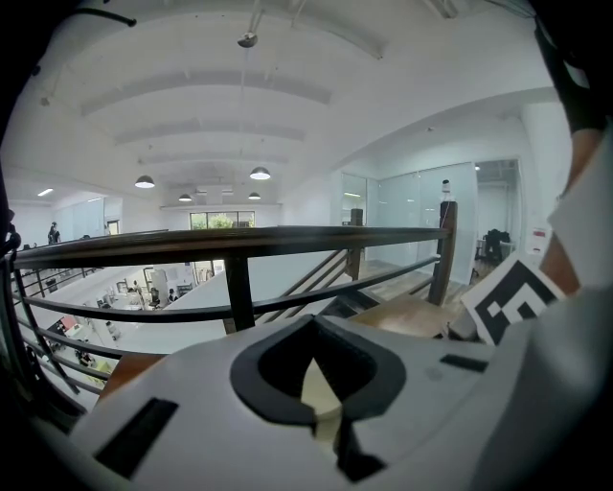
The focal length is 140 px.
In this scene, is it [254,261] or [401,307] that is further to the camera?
[254,261]

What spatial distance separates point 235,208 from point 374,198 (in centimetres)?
487.5

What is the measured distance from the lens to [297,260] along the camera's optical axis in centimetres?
208.4

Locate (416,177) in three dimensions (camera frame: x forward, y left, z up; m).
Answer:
(2.738, -2.540, 1.547)

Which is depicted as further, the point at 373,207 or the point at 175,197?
the point at 175,197

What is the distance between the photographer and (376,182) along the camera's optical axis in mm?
3737

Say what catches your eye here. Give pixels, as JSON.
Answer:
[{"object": "cream flower pot", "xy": [321, 396]}]

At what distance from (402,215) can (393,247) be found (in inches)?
35.07

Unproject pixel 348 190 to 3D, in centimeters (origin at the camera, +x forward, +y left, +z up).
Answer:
(360.8, -107.1, 141.6)

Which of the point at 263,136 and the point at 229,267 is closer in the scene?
the point at 229,267

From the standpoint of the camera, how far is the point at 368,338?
66mm

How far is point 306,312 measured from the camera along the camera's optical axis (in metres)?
2.072

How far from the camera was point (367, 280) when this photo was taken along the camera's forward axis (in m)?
0.575

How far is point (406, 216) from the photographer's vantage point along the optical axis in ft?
10.212

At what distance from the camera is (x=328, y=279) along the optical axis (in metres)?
2.280

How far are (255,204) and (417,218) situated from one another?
5.289 meters

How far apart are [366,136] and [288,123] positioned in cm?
222.5

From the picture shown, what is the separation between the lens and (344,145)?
224.8 centimetres
